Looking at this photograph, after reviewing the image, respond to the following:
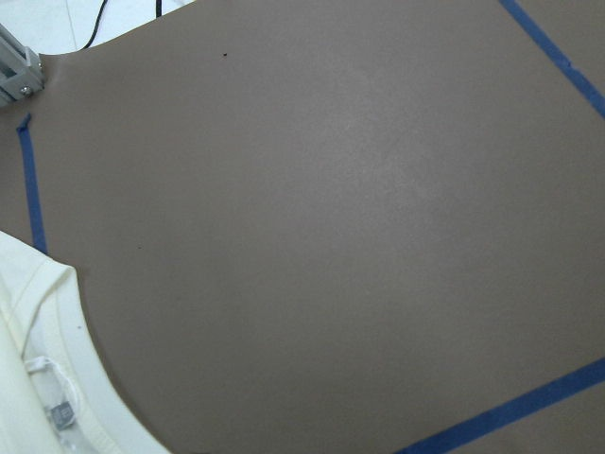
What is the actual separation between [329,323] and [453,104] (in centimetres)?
17.5

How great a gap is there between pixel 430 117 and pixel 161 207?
8.04 inches

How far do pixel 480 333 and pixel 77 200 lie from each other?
300 mm

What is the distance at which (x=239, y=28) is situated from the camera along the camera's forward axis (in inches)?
14.82

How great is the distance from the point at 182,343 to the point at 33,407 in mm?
105

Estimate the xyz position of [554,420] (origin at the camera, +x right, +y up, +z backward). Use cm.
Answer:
(12.9, -10.0, -22.4)

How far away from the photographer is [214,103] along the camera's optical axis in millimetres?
350

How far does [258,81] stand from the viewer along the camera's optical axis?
0.350 m

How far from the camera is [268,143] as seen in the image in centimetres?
32.5

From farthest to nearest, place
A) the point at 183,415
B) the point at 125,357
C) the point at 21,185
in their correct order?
the point at 21,185
the point at 125,357
the point at 183,415

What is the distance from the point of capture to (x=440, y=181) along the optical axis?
0.943 ft

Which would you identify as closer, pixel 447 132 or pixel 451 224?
pixel 451 224

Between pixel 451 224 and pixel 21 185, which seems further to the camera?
pixel 21 185

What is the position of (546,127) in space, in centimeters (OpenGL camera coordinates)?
(16.0, 6.5, -28.8)

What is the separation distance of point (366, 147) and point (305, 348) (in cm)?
14.4

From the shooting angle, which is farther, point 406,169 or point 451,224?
point 406,169

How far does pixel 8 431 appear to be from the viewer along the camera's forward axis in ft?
0.904

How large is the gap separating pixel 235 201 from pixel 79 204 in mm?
127

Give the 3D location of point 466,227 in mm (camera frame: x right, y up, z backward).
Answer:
(101, -1, -272)

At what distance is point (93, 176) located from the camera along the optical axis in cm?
34.4

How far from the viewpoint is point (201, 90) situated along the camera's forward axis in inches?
14.08

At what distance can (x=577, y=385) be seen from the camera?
0.228 meters

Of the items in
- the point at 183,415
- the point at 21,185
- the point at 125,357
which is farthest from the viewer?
the point at 21,185
